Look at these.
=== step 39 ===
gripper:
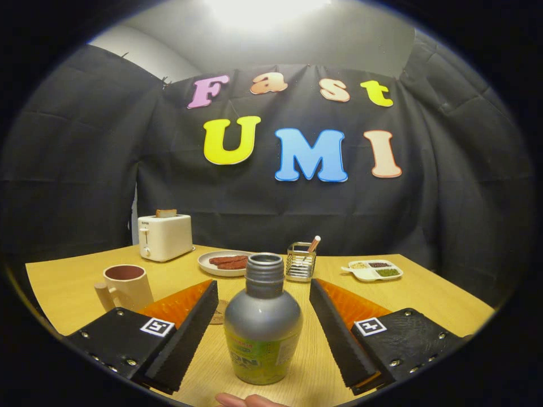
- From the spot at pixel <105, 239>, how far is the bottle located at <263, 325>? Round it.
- That's roughly 1.12 metres.
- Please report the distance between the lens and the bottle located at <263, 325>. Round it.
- That's 0.09 metres.
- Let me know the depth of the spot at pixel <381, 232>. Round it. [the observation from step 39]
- 0.72 metres or so.
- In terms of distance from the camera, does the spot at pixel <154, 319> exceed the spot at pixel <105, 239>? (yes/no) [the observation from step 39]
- no
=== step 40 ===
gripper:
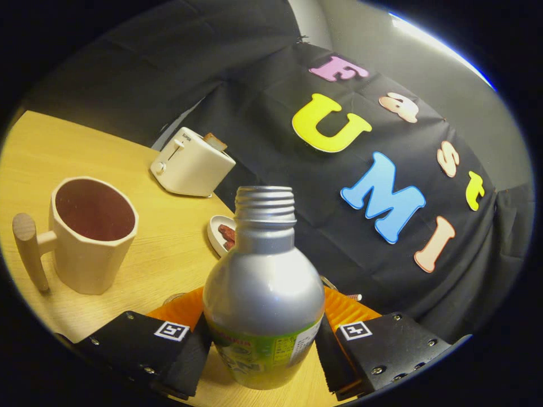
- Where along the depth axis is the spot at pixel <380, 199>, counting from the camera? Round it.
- 0.63 metres, roughly.
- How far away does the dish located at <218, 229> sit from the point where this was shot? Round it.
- About 0.34 metres.
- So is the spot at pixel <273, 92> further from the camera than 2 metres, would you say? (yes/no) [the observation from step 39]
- no
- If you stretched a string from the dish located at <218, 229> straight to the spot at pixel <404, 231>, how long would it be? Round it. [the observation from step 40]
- Just about 0.69 metres.
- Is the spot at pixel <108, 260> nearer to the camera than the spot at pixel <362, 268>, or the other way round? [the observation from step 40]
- The spot at pixel <108, 260> is the nearer one.
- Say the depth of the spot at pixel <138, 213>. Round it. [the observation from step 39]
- Roughly 0.93 metres.
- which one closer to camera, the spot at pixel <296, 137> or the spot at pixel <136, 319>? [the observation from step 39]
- The nearer one is the spot at pixel <136, 319>.
